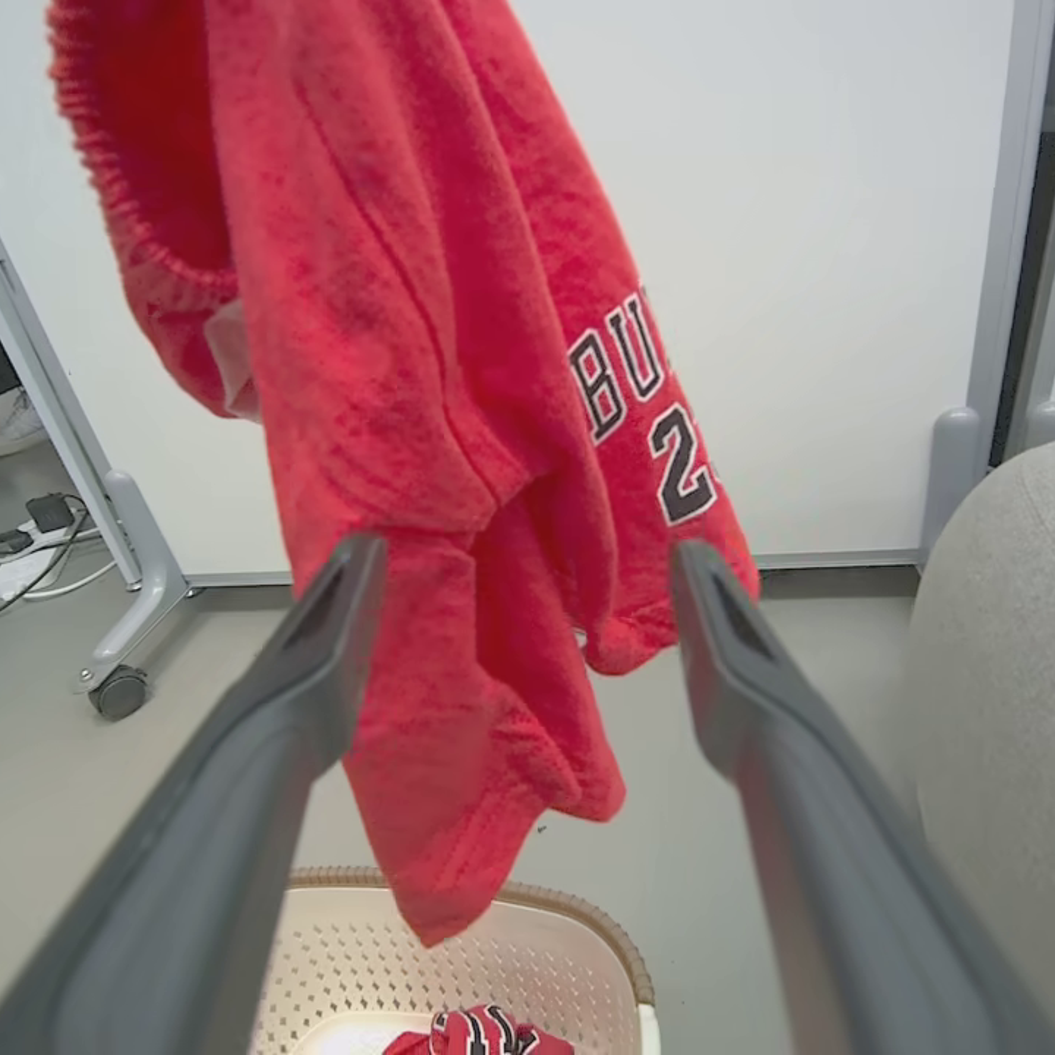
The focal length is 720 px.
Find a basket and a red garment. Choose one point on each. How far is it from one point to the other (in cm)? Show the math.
Basket: pixel (541, 961), depth ≈ 44.9 cm
Red garment: pixel (403, 232), depth ≈ 12.0 cm
Gap in the image plane ≈ 32.9 cm
Depth gap = 44.9 − 12.0 = 32.9 cm
Distance = √(gap in the image plane² + depth gap²) = √(32.9² + 32.9²) = 46.5 cm
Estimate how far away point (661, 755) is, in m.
0.695
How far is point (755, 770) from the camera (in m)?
0.073
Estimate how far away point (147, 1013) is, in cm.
5.3
